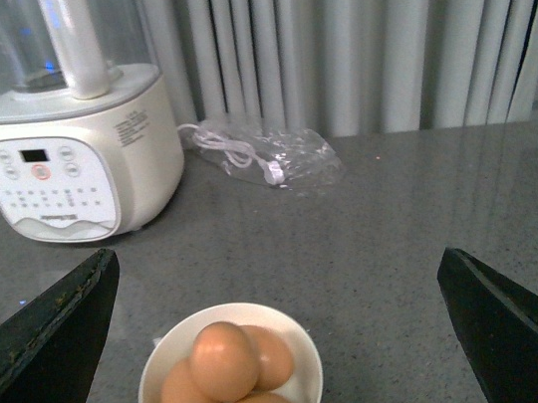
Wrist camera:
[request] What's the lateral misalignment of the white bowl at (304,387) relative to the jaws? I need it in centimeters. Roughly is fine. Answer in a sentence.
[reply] The lateral shift required before the jaws line up with the white bowl at (304,387) is 4 cm to the right.
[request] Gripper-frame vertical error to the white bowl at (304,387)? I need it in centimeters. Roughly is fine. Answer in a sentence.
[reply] The gripper's vertical error to the white bowl at (304,387), expressed in its own frame, is 19 cm down.
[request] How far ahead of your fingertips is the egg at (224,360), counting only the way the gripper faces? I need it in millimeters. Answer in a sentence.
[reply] Projected onto the approach axis, the distance from the fingertips to the egg at (224,360) comes to 69 mm.
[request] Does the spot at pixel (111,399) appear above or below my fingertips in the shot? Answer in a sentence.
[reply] In the shot, the spot at pixel (111,399) is below the fingertips.
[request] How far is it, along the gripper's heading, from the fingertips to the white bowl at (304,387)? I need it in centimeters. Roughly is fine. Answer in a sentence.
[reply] Projected onto the approach axis, the distance from the fingertips to the white bowl at (304,387) comes to 8 cm.
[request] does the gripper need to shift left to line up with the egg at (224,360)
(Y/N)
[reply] Y
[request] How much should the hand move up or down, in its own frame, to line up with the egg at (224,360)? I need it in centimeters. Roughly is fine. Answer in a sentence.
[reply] The up/down move of the end effector in its own frame that lines it up with the egg at (224,360) is 14 cm down.
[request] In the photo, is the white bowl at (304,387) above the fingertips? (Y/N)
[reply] N.
